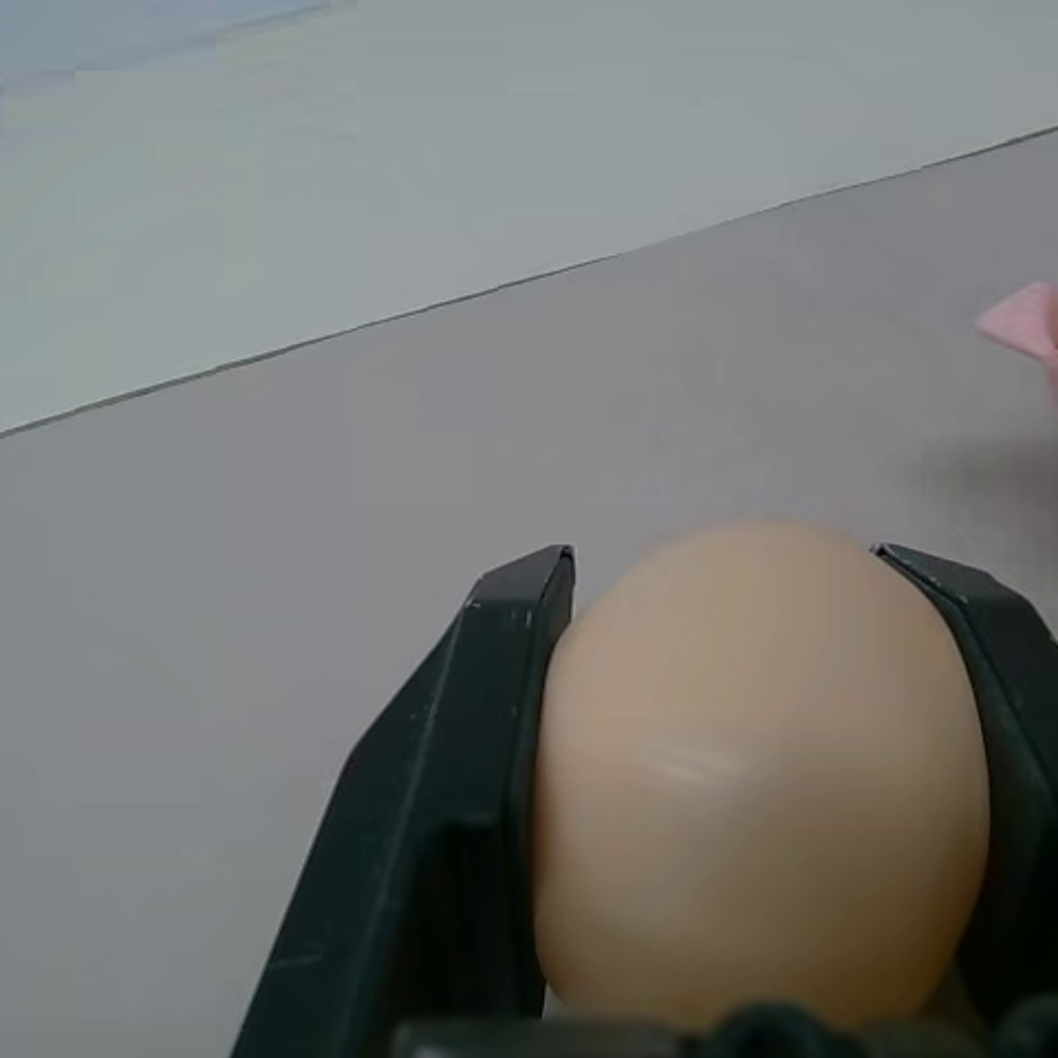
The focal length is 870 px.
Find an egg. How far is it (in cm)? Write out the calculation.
Position in the image: (759, 821)
Opposite edges: (536, 775), (986, 775)
Size in the image = 986 − 536 = 450 px
Physical size ≈ 3.4 cm
Distance from the camera = focal length × physical size ÷ size in the image = 870 × 3.4 ÷ 450 = 6.6 cm
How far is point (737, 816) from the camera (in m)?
0.06
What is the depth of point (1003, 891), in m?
0.07
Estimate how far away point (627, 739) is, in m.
0.07
